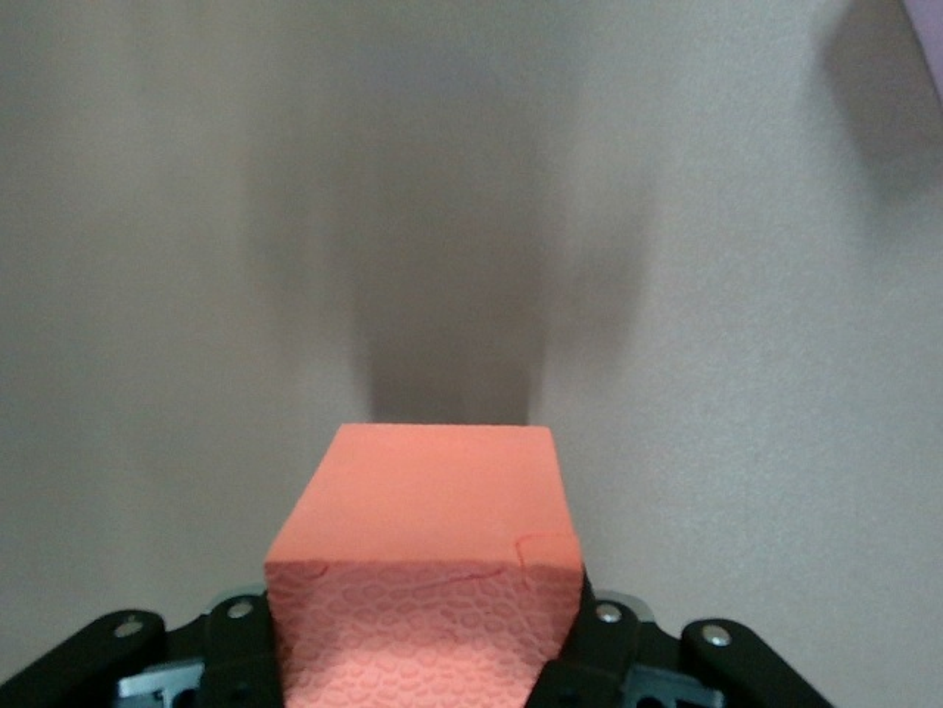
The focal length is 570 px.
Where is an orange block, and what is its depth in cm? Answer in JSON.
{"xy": [423, 564], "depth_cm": 10.7}
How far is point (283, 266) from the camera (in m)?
0.227
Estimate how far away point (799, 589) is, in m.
0.206
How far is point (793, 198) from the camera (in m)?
0.179
